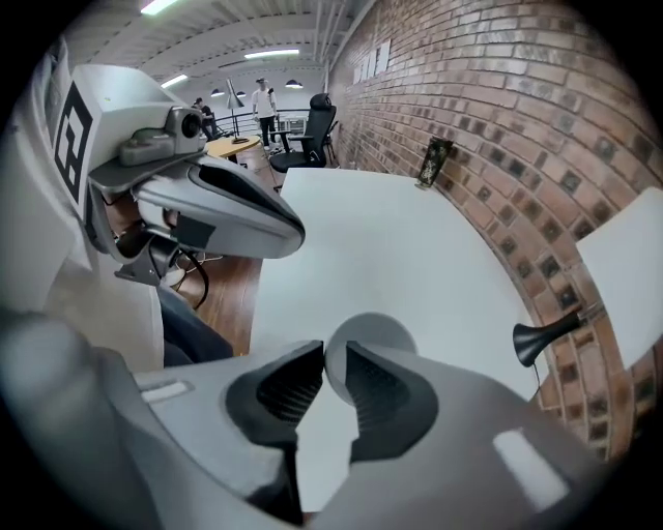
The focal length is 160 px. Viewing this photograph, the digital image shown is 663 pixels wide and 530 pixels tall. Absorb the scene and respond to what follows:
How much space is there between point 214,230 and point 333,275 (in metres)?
0.203

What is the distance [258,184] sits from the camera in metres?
0.111

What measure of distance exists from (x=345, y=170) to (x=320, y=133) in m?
1.176

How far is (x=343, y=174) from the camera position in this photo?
1.740 feet

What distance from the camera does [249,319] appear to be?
97.2cm

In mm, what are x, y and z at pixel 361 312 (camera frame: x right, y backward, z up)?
(42, -228, -72)

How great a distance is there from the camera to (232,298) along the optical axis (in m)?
1.040

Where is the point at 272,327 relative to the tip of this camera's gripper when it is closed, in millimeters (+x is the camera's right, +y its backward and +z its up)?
(-78, -97, -36)

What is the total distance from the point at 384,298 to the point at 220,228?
0.236 meters

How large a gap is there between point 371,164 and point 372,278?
51.96 inches

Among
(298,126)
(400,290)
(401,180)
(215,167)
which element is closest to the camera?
(215,167)

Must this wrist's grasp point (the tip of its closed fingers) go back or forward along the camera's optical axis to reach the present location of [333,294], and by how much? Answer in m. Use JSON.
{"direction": "forward", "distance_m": 0.136}

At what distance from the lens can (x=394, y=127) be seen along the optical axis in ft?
2.569

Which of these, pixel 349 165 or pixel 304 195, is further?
pixel 349 165

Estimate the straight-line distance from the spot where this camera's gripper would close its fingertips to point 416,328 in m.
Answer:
0.181

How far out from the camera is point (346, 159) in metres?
1.954

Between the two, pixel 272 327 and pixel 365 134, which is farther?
pixel 365 134

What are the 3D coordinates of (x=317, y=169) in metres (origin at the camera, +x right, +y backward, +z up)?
(-0.061, -0.550, 0.368)

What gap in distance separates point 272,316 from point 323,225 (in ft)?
0.713

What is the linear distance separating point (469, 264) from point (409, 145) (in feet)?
2.475

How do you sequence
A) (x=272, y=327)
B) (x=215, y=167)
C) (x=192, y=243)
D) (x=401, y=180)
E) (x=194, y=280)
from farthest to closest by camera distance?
(x=194, y=280) > (x=401, y=180) > (x=272, y=327) > (x=215, y=167) > (x=192, y=243)

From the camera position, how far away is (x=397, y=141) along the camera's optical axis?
783 millimetres

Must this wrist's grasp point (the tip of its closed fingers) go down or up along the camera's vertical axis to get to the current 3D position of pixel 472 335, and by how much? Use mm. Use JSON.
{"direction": "down", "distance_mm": 73}

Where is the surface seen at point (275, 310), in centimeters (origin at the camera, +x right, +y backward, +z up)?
(-8.6, -21.9, -6.8)

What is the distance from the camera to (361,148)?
1395 mm

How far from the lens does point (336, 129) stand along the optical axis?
249.9 centimetres

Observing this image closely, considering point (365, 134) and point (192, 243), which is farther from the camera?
point (365, 134)
